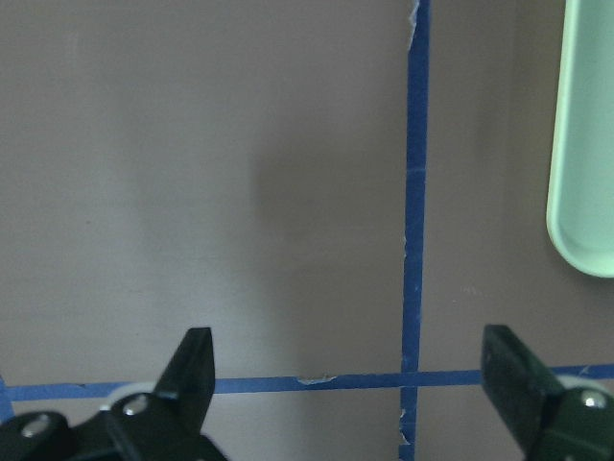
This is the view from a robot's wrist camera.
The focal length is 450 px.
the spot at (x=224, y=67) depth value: 0.20 meters
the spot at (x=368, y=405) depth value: 0.26 meters
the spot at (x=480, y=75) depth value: 0.20 meters
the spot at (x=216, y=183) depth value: 0.22 meters
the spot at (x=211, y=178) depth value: 0.22 meters
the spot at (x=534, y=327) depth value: 0.24 meters
